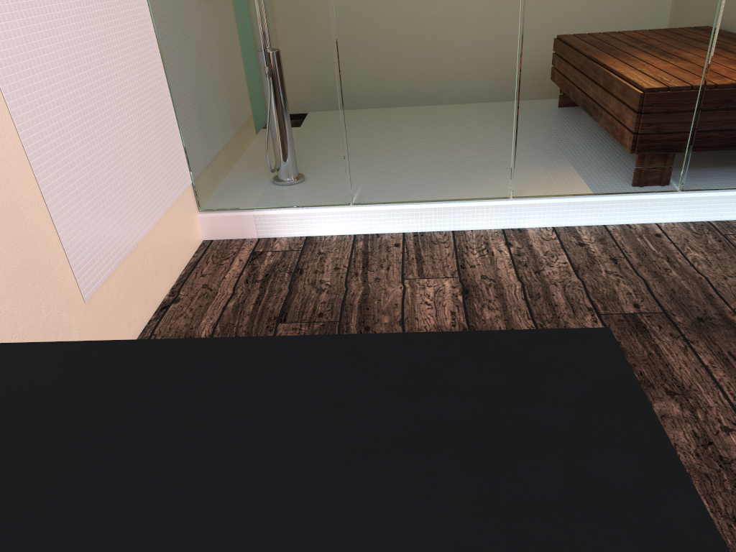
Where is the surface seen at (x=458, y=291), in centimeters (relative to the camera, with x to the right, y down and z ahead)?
(32, -4, 228)

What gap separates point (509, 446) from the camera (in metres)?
0.46

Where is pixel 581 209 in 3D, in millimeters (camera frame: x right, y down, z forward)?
(899, -387, 2677)

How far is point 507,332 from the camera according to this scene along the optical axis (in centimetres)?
58

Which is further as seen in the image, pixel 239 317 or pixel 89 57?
pixel 239 317

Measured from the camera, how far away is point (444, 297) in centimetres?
225

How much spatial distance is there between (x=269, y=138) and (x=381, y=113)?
469 mm

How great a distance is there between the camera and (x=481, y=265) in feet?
8.03

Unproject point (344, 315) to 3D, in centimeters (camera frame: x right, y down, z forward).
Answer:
(-8, 5, 219)

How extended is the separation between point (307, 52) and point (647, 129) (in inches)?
53.7

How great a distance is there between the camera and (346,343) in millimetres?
584

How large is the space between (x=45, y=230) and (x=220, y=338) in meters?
1.25

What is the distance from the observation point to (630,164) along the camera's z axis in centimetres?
259

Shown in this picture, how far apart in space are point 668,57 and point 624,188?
20.6 inches

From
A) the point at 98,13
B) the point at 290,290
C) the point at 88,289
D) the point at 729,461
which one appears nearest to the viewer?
the point at 729,461

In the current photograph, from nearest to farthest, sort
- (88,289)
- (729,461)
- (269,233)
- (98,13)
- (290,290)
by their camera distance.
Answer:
(729,461)
(88,289)
(98,13)
(290,290)
(269,233)

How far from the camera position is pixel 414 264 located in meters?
2.50

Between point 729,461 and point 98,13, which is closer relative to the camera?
point 729,461

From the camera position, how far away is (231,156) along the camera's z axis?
2649 mm

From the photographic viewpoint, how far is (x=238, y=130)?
8.50ft

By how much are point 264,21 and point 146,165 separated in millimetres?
698

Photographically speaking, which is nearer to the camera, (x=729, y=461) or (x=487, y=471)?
(x=487, y=471)

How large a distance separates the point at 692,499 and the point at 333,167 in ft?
7.80
